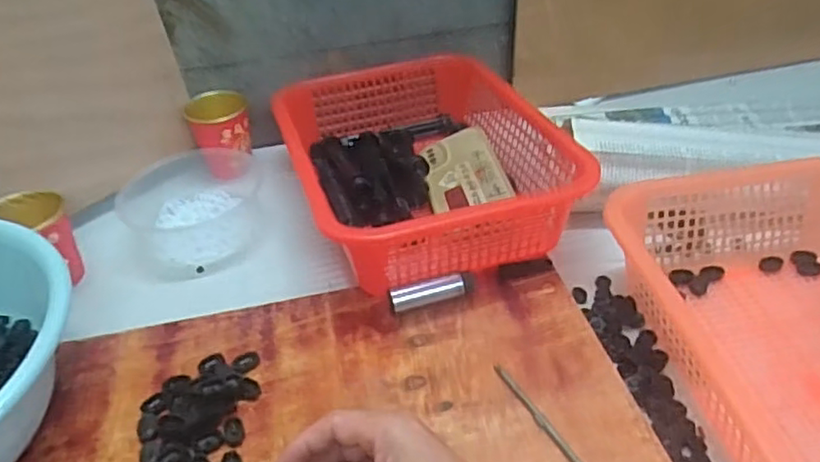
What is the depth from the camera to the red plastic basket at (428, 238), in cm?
67.3
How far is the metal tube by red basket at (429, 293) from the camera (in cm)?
56.1
